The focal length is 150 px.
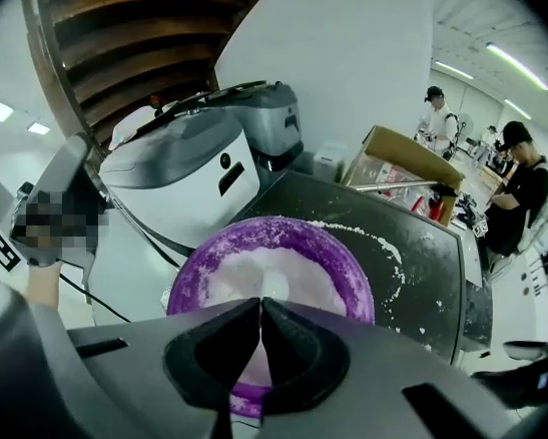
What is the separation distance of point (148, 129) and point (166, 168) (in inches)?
8.20

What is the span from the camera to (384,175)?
67.1cm

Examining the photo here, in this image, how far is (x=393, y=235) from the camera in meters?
0.30

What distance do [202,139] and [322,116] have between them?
42.27 inches

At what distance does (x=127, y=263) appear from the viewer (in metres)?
0.91

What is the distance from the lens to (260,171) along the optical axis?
919 mm

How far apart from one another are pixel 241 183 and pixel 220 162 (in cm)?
14.7

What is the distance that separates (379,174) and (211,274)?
862 millimetres

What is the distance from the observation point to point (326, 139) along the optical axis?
1168mm

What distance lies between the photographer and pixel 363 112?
93.5 centimetres

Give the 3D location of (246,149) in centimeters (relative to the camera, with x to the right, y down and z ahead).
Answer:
(-11.1, -29.6, 60.2)

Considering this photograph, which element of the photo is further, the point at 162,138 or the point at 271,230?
the point at 162,138

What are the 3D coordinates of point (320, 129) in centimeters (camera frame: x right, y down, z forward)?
(38.7, -73.7, 113.1)

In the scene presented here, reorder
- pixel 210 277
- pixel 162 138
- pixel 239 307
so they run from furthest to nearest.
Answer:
pixel 162 138 → pixel 210 277 → pixel 239 307

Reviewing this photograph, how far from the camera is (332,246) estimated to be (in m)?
0.13

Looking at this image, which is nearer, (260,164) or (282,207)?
(282,207)

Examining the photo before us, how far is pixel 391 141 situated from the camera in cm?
60.3
